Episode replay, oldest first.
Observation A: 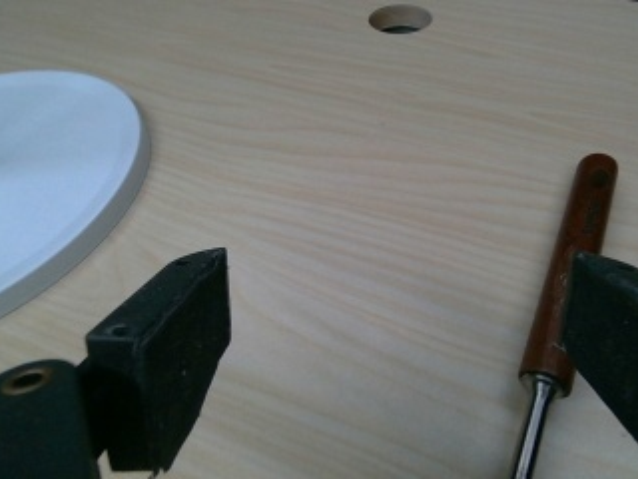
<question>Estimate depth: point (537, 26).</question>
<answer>11.8 inches</answer>
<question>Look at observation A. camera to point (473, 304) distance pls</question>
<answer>6.9 inches</answer>
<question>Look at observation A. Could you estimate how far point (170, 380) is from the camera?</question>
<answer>2.8 inches</answer>
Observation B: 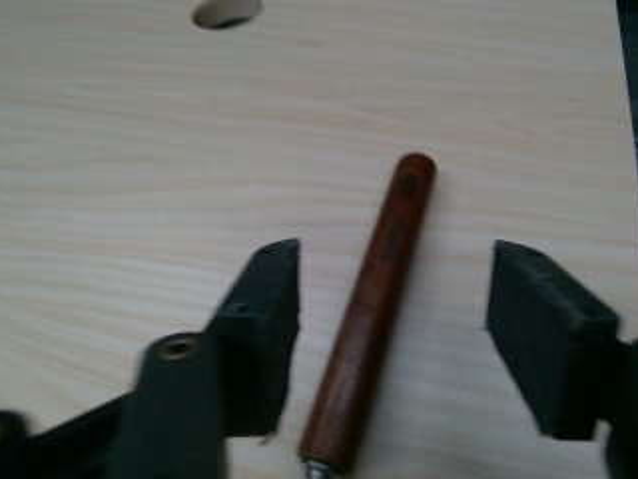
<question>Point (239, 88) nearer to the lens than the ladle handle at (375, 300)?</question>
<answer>no</answer>
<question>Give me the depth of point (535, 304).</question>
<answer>3.0 inches</answer>
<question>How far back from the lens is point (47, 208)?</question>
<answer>8.4 inches</answer>
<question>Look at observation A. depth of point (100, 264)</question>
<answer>8.4 inches</answer>
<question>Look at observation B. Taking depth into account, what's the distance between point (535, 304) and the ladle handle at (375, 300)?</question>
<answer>2.7 inches</answer>
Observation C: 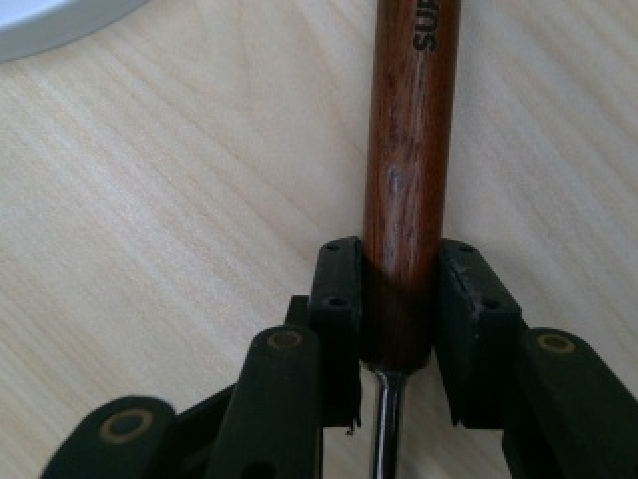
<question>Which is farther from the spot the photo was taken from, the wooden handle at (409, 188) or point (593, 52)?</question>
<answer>point (593, 52)</answer>
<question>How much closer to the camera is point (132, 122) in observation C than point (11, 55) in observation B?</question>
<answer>7.4 inches</answer>
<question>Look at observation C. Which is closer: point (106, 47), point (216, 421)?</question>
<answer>point (216, 421)</answer>
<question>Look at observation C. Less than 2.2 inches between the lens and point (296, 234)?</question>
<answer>no</answer>
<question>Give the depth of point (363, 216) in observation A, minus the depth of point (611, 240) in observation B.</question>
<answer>1.9 inches</answer>
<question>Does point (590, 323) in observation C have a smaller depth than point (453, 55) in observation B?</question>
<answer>yes</answer>
